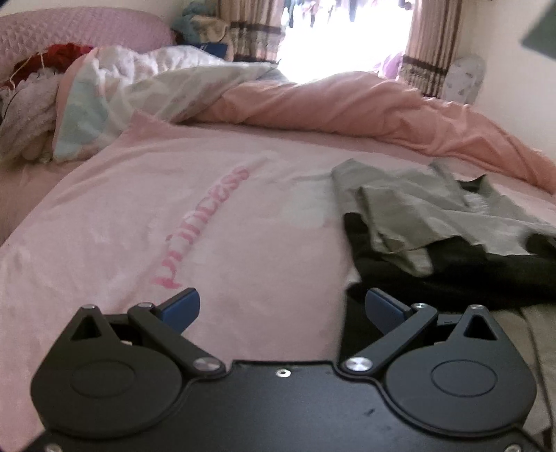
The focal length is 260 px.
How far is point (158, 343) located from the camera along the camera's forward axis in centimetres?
6.6

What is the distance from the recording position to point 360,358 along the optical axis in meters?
0.062

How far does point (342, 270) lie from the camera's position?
0.245m

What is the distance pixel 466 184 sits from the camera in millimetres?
436

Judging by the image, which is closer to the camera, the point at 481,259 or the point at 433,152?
the point at 481,259

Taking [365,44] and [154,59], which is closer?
[154,59]

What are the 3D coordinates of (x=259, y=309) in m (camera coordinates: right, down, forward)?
(-0.020, 0.065, 0.201)

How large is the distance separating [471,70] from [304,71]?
1792 millimetres

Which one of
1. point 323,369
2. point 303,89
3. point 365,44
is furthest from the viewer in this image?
point 365,44

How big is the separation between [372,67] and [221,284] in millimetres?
3113

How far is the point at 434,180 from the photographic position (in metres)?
0.386

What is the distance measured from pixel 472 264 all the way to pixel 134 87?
2.374 feet

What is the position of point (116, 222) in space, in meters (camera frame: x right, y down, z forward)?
(-0.196, -0.008, 0.256)

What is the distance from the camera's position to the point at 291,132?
0.593m

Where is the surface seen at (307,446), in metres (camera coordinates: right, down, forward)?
(0.004, 0.041, 0.036)

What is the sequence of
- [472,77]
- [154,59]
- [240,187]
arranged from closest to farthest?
1. [240,187]
2. [154,59]
3. [472,77]

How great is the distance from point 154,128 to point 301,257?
16.79 inches

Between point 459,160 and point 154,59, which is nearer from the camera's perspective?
point 459,160

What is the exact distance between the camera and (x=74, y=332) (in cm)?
6.2

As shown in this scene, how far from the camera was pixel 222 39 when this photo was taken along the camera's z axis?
68.94 inches

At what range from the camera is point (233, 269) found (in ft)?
0.758

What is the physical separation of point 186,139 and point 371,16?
3067 millimetres

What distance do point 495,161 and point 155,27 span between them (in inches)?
79.65
